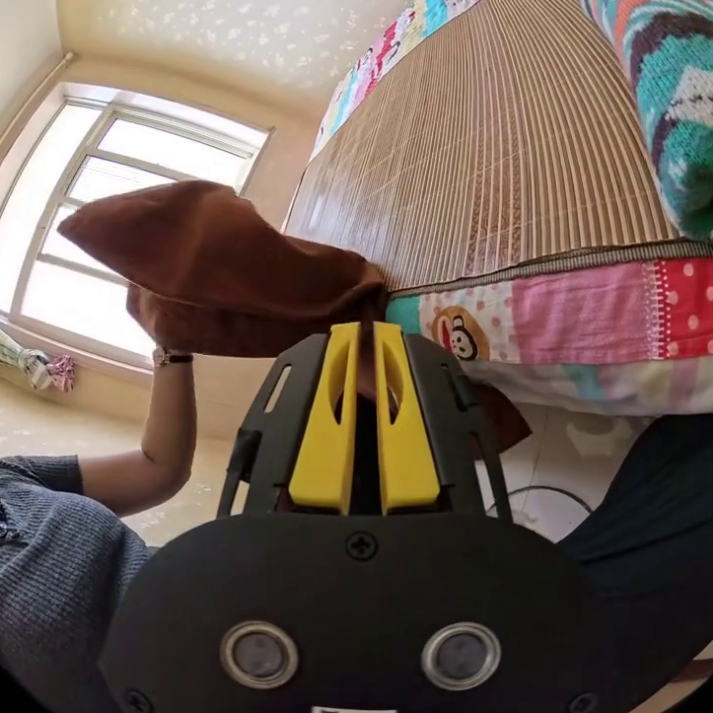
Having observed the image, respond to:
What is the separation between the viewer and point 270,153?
1523 millimetres

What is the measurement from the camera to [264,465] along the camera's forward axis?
67 millimetres

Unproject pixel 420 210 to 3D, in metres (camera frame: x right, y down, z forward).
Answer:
(0.085, -0.189, 0.324)

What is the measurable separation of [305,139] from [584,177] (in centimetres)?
208.0

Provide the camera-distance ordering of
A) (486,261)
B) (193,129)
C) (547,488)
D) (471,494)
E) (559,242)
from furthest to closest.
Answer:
1. (193,129)
2. (547,488)
3. (486,261)
4. (559,242)
5. (471,494)

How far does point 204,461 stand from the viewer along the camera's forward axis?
1.200 m

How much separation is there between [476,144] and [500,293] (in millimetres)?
213

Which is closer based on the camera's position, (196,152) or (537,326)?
(537,326)

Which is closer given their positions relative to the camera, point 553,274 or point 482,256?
point 553,274

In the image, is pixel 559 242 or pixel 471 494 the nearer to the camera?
pixel 471 494

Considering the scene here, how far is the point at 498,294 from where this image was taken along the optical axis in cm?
20.5

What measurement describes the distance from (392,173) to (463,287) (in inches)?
12.42

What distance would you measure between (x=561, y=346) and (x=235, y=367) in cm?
165.3

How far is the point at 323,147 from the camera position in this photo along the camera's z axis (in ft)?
3.328

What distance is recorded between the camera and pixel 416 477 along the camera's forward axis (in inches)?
2.55

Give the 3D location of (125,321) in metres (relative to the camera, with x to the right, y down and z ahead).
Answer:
(-1.485, -0.189, 1.402)

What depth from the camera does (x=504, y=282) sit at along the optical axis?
201 millimetres

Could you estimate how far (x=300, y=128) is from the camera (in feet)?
5.100

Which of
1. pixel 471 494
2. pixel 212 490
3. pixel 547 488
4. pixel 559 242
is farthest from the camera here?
pixel 212 490

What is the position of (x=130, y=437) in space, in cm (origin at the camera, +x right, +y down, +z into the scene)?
(-129.5, 49.5, 125.0)

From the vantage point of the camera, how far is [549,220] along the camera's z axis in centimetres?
16.6

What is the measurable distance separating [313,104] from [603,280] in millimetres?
2338

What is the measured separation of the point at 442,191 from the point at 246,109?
7.012ft
